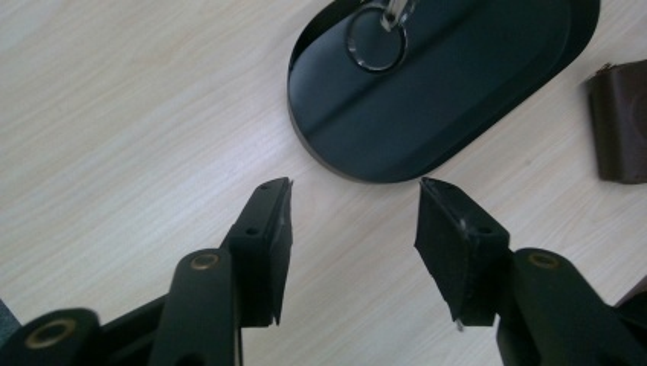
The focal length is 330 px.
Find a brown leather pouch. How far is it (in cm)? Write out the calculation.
Pixel: (618, 83)
Opposite edges: (617, 66), (617, 180)
Apparent span = 180 − 66 = 114 px
True span ≈ 9.7 cm
Depth = focal length × true span ÷ apparent span = 330 × 9.7 ÷ 114 = 28.1 cm
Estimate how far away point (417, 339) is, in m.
0.278
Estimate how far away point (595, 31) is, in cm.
31.4
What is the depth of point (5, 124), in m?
0.252
